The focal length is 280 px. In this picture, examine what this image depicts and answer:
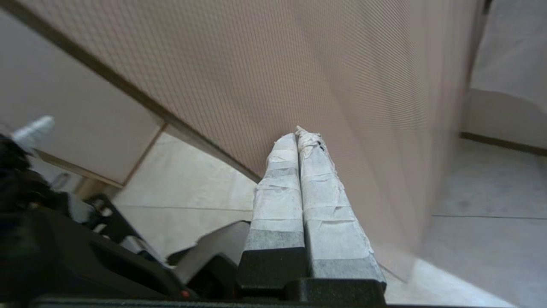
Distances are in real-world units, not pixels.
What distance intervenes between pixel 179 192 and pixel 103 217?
2.037ft

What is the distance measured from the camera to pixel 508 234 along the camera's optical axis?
631mm

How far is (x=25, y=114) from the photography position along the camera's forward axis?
103.1 cm

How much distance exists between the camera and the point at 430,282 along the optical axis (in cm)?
65.8

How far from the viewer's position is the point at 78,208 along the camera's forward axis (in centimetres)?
56.4

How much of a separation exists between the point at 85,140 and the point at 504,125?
59.48 inches

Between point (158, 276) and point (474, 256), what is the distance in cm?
69.0

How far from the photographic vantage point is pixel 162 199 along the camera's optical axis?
4.110 feet

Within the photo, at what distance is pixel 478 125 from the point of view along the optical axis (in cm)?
67.7

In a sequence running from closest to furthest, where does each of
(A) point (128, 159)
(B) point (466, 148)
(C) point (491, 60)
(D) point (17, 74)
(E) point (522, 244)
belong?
(C) point (491, 60), (E) point (522, 244), (B) point (466, 148), (D) point (17, 74), (A) point (128, 159)

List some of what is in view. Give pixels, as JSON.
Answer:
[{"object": "ribbed beige door panel", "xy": [299, 64]}]

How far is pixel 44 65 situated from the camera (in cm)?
102.7

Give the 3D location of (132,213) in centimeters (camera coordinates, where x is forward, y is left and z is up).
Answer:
(128.7, 67.2, -27.1)

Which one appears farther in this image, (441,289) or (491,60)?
(441,289)

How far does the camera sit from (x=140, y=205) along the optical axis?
4.245 ft

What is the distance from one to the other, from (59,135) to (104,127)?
0.581ft

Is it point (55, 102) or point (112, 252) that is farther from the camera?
point (55, 102)

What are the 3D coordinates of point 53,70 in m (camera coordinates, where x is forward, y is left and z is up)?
(1.053, 0.863, 0.330)
